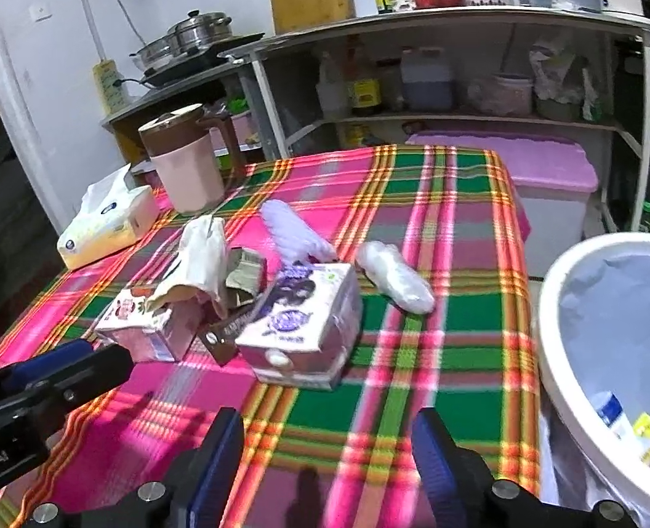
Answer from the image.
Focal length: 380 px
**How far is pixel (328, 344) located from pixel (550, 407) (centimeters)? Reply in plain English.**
The Euclidean distance from pixel (328, 344) to pixel (550, 407) measures 13.3cm.

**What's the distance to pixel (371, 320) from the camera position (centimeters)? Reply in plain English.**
In camera coordinates, pixel (371, 320) has a depth of 24.0cm.

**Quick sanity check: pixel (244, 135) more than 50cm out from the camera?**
Yes

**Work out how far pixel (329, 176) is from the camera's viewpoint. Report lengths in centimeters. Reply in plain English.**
The distance from the camera to pixel (329, 176) is 46.6cm.

